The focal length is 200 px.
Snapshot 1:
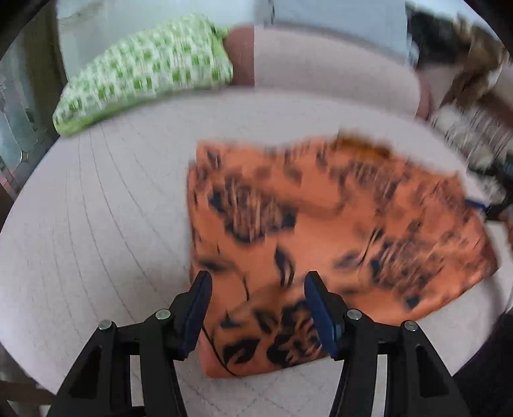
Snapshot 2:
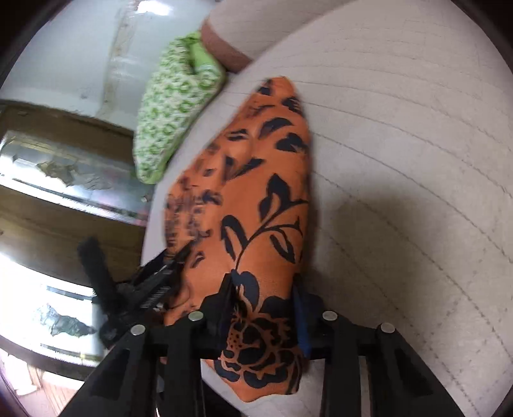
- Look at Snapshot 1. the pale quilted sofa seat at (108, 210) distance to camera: 0.21 metres.
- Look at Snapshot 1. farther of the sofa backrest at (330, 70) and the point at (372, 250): The sofa backrest at (330, 70).
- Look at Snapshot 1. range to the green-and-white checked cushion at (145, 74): 0.34 metres.
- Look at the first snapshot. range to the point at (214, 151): 0.23 metres.
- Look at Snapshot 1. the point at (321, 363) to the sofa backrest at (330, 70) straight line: 0.66 metres.
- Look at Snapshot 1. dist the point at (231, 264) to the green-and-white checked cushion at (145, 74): 0.46 metres.
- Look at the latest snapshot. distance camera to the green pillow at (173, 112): 0.46 metres.
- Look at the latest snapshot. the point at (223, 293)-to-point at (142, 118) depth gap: 0.40 metres.
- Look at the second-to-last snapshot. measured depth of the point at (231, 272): 0.14 metres.
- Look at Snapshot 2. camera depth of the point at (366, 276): 0.10 metres.
